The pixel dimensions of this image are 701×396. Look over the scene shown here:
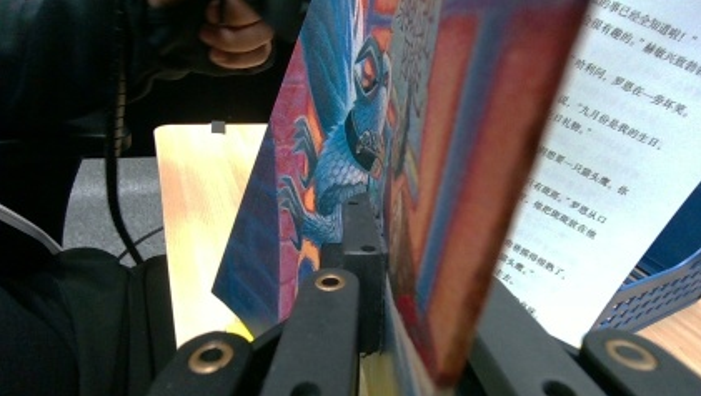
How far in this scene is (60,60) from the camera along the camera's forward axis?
0.298 m

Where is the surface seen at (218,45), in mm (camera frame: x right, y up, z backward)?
(-94, 109, -257)

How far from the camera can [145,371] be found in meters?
0.294

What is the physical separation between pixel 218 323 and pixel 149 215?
1315mm

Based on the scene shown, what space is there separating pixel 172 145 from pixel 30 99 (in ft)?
0.599

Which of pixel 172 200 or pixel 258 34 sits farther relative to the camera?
pixel 172 200

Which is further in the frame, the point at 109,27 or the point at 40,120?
the point at 40,120

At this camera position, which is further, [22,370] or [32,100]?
[32,100]

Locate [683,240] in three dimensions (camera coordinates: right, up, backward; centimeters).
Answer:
(37.5, -4.8, -40.4)

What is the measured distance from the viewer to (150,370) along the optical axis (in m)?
0.298

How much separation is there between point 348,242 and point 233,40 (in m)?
0.218

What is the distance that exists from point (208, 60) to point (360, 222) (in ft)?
0.764

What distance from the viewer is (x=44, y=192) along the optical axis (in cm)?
40.9

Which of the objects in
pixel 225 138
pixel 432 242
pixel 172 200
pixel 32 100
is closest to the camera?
pixel 432 242

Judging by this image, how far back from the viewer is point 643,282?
26.2 centimetres

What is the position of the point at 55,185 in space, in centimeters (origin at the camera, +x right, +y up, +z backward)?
(-34.5, 1.5, -41.9)

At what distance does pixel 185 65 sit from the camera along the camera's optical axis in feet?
0.922

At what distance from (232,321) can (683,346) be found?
408 millimetres

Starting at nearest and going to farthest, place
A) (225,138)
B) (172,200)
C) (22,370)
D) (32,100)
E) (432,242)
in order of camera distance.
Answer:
(432,242)
(22,370)
(32,100)
(172,200)
(225,138)

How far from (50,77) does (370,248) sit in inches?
14.12

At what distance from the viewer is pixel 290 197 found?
6.70 inches

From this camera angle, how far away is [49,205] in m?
0.421

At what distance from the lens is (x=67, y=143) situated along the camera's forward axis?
38.3cm
